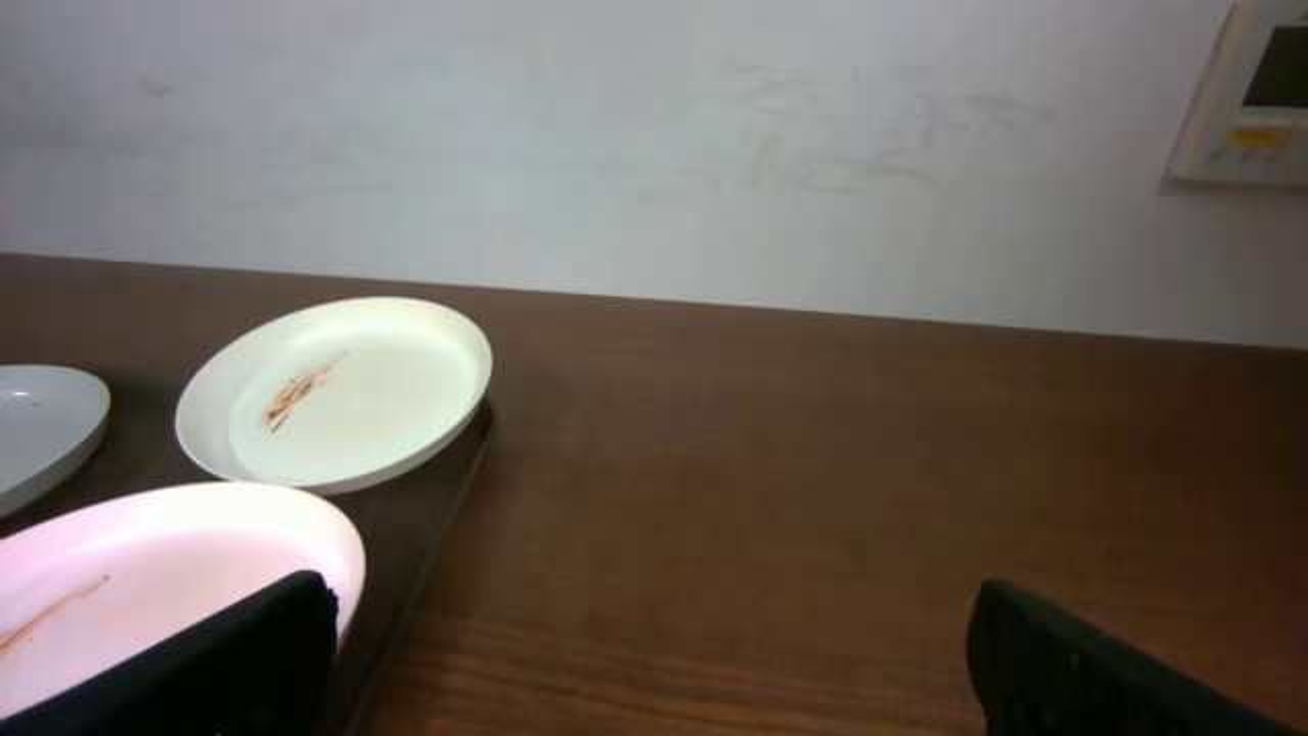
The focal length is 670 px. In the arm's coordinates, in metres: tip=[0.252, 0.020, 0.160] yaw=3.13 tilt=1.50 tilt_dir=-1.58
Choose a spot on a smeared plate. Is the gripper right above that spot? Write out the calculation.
Smeared plate: at (323, 405)
Going straight down, the gripper lands: below the image
Gap right in the image ≈ -0.214 m
Gap up in the image ≈ 0.302 m
Image right, in the arm's axes = (cos(yaw), sin(yaw)) = (cos(3.13), sin(3.13)) = (-1.000, 0.012)
Image up, in the arm's axes = (-sin(yaw), cos(yaw)) = (-0.012, -1.000)
Move = gap right * image right + gap up * image up = -0.214 * (-1.000, 0.012) + 0.302 * (-0.012, -1.000) = (0.210, -0.305) m
Goal = tip + move = (0.252, 0.020) + (0.210, -0.305) = (0.462, -0.285) m
Length of the move = sqrt(0.210^2 + (-0.305)^2) = 0.370 m
Lined up (within 0.02 m)? 0.370 >= 0.02, so no
